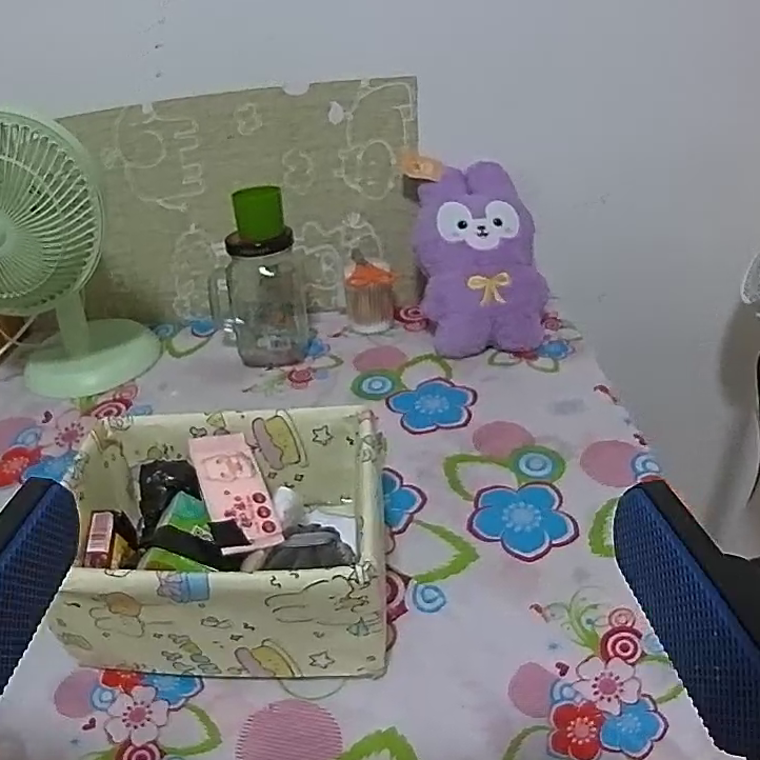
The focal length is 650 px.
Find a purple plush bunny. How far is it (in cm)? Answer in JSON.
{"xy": [486, 294], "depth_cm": 66.0}
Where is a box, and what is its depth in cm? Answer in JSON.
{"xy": [317, 621], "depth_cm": 30.6}
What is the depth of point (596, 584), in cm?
37.3
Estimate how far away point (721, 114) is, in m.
0.71
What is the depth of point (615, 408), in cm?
55.6
